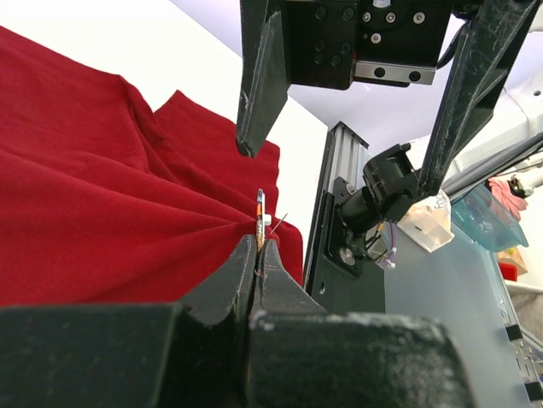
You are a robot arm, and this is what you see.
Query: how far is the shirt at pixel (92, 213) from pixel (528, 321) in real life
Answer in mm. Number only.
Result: 1215
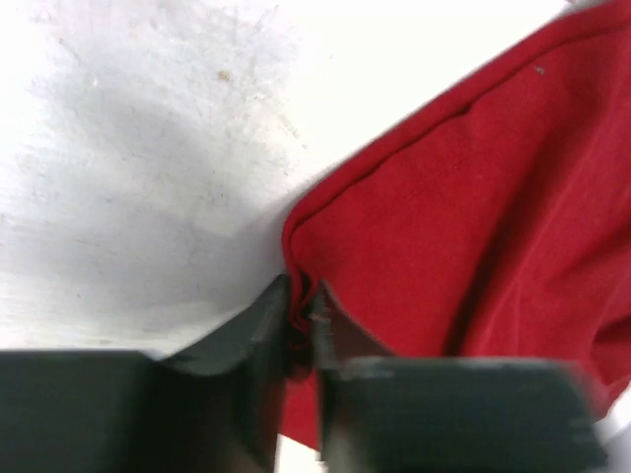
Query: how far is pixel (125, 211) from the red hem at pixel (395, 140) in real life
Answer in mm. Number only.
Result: 87
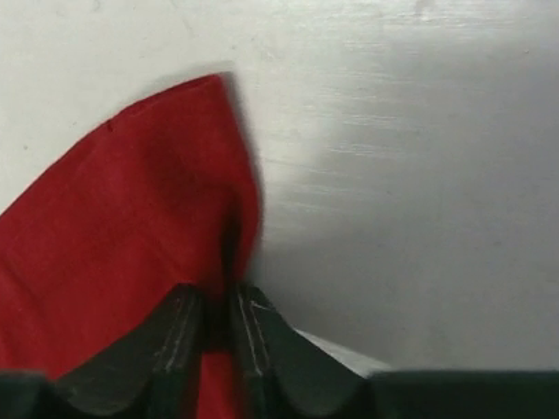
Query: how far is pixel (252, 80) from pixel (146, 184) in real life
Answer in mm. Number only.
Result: 41
